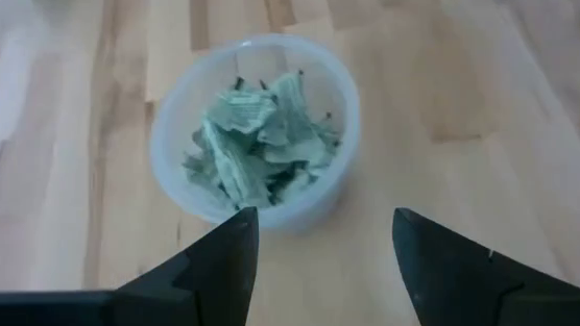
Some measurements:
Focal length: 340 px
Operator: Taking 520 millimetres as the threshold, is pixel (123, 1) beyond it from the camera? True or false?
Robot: false
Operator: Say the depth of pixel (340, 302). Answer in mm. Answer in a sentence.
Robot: Its depth is about 202 millimetres.
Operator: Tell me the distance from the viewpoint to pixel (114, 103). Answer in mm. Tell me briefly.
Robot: Looks like 306 millimetres.
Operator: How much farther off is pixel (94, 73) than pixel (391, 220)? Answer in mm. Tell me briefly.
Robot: About 111 millimetres further away.
